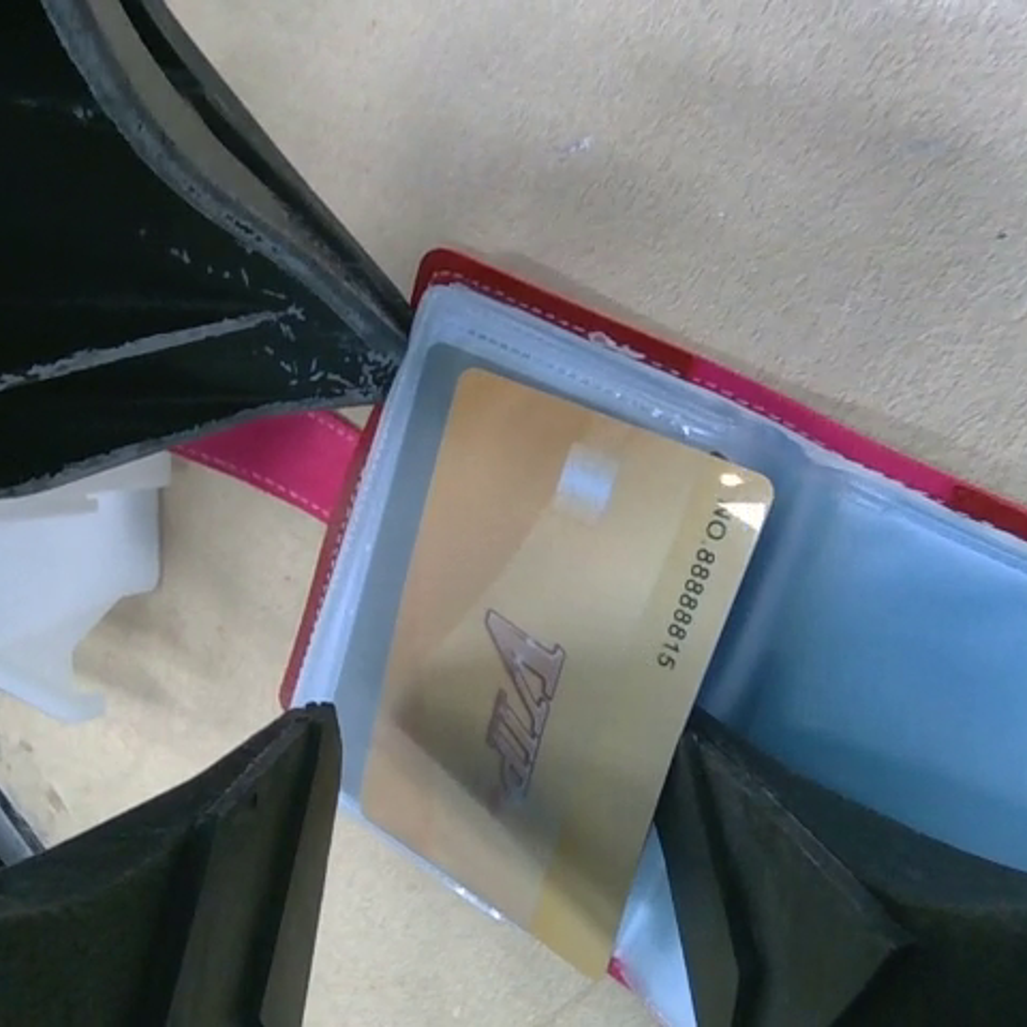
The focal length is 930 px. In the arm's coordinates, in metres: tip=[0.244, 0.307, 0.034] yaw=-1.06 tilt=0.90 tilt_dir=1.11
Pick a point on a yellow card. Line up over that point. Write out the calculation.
Yellow card: pixel (589, 525)
Where the gripper would land: (505, 747)
Gap right in the image ≈ 0.016 m
Gap up in the image ≈ 0.037 m
Image right, in the arm's axes = (cos(yaw), sin(yaw)) = (cos(-1.06), sin(-1.06)) = (0.489, -0.872)
Image up, in the arm's axes = (-sin(yaw), cos(yaw)) = (0.872, 0.489)
Move = gap right × image right + gap up × image up = 0.016 × (0.489, -0.872) + 0.037 × (0.872, 0.489) = (0.040, 0.004) m
New position = tip + move = (0.244, 0.307) + (0.040, 0.004) = (0.284, 0.311) m
Length of the move = √(0.040² + 0.004²) = 0.040 m
Already lined up (within 0.02 m)? 0.040 ≥ 0.02, so no
